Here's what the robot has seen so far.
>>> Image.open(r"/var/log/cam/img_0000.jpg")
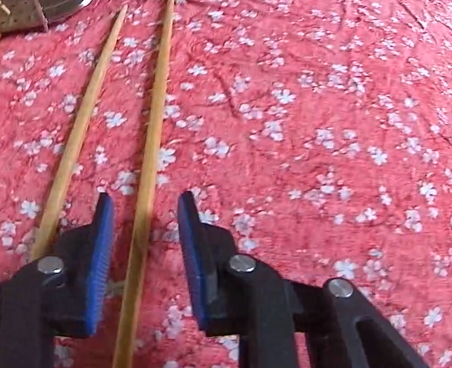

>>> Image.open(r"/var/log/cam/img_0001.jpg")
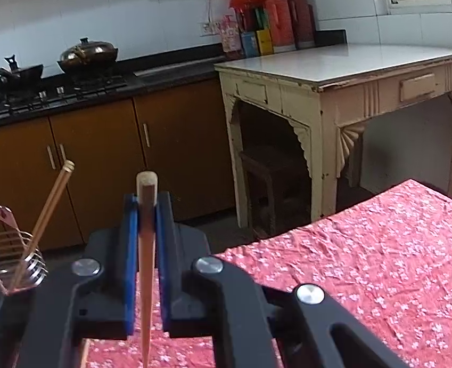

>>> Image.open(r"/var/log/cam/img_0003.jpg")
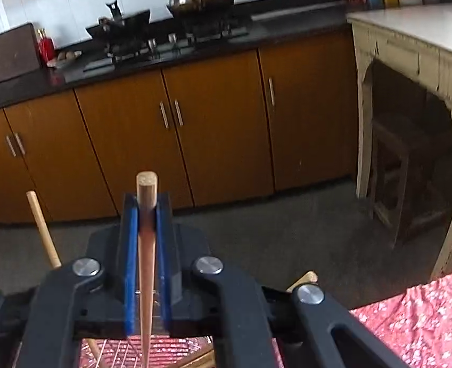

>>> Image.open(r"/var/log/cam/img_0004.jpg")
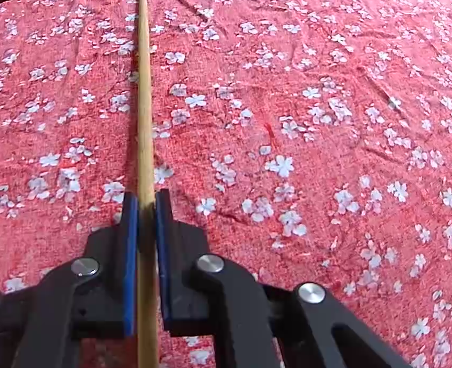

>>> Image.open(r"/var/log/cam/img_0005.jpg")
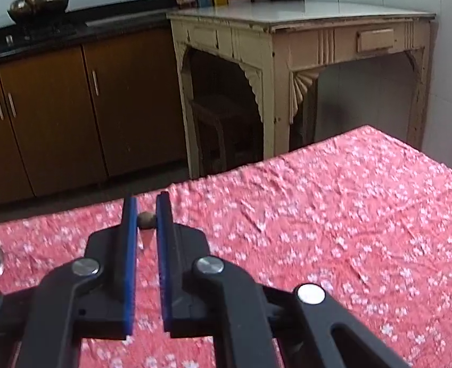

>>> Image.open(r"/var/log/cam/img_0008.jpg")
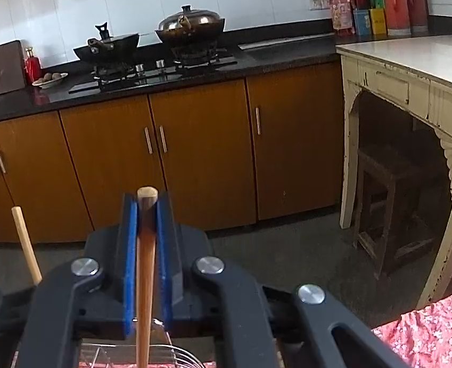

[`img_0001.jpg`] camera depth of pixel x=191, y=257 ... 9.1 cm
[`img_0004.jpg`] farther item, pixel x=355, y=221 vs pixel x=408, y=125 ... pixel x=408, y=125
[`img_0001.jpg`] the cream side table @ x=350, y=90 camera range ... 70.7 cm
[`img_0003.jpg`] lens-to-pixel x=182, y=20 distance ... 125.9 cm
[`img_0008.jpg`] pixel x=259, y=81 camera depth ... 115.7 cm
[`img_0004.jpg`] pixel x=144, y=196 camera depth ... 12.5 cm
